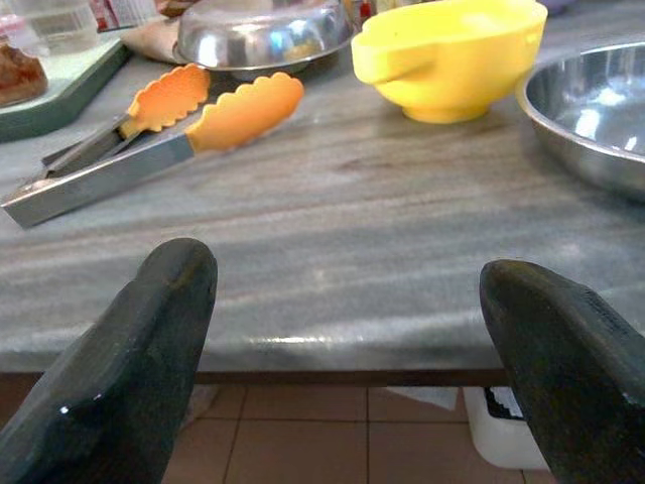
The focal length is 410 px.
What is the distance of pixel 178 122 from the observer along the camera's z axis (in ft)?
1.077

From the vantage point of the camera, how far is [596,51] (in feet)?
0.776

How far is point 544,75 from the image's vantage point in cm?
22.9

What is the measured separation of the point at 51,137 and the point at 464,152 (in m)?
0.335

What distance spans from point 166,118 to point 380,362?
26.4 cm

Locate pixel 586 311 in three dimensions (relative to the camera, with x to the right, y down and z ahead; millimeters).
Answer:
(44, 12, 68)

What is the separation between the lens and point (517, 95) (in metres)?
0.212

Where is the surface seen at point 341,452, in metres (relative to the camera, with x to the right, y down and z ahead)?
(0.032, 0.431, 0.828)

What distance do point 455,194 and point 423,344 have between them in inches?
3.56

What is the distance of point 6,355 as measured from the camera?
165 millimetres

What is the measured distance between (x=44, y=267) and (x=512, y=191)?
23.5 cm

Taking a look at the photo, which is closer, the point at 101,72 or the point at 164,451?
the point at 164,451

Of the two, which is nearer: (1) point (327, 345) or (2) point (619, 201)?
(1) point (327, 345)

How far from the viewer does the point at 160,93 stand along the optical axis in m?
0.311

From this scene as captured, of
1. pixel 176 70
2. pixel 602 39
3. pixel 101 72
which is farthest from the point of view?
pixel 101 72

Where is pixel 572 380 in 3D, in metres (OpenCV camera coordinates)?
(0.040, 0.023, 0.066)

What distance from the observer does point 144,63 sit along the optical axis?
0.506 meters

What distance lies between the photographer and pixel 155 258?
0.286 ft

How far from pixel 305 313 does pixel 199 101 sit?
25.3cm

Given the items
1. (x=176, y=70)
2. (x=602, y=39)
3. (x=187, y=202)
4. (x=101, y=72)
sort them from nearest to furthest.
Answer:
(x=187, y=202) < (x=176, y=70) < (x=602, y=39) < (x=101, y=72)

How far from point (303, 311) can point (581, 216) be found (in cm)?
12.9

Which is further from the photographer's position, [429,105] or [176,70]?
[176,70]

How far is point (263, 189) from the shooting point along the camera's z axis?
0.233 metres
